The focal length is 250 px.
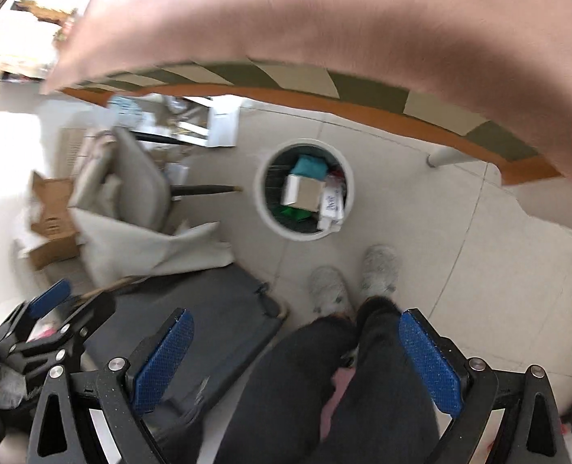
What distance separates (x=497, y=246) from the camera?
2.013 ft

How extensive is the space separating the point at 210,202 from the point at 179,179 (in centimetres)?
20.5

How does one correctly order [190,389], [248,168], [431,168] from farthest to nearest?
[248,168], [431,168], [190,389]

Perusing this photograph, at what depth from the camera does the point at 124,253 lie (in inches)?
22.15

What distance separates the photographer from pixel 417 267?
2.442 ft

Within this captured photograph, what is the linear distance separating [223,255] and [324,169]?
1.727ft

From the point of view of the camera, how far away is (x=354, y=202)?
0.794 metres

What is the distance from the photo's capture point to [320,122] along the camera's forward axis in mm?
794

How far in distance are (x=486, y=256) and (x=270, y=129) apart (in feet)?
2.961

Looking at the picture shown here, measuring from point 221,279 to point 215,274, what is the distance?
30 millimetres

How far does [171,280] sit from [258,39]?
78.1 cm

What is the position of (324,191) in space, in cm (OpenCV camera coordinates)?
(9.4, -9.9, 60.0)

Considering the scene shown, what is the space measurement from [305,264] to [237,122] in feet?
2.041

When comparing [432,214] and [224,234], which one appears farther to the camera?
[224,234]

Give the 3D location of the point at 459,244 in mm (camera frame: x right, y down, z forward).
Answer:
(573, 39, 672)

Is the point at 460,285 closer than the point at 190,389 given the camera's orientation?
No

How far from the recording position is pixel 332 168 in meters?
0.676

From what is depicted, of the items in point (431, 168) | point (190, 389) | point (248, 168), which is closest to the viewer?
point (190, 389)

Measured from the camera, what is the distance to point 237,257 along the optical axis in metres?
1.011

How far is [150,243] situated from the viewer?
603 millimetres

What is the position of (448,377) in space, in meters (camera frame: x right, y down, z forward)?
(0.053, 0.048, 0.058)

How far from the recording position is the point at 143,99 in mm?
734

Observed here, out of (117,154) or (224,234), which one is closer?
(117,154)
